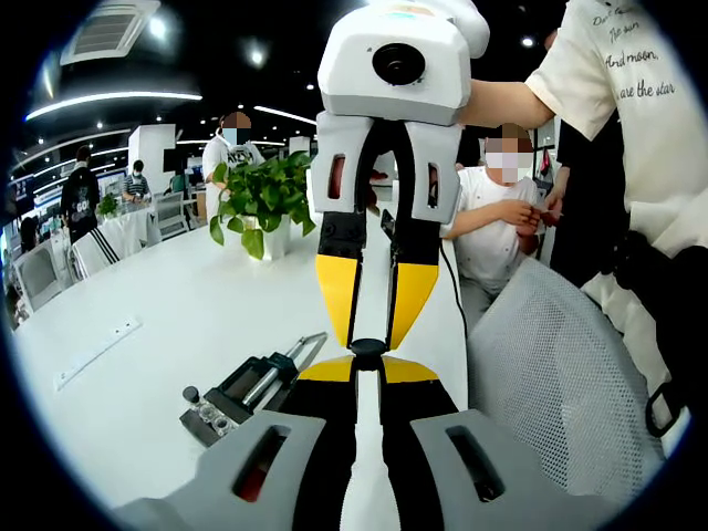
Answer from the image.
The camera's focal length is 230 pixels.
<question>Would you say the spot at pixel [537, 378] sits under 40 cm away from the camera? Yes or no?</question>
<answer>Yes</answer>
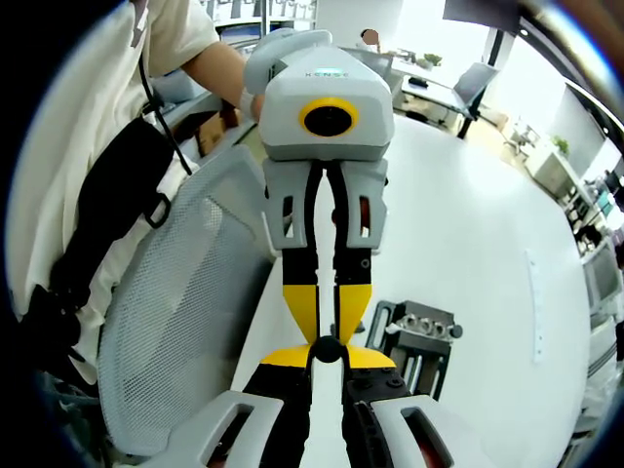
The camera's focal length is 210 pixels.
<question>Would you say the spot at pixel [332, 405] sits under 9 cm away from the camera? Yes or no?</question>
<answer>No</answer>
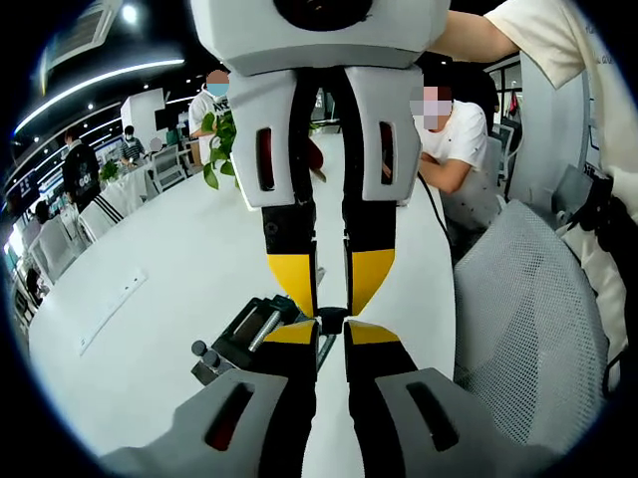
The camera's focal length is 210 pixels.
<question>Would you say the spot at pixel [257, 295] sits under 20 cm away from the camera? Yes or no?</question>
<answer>No</answer>
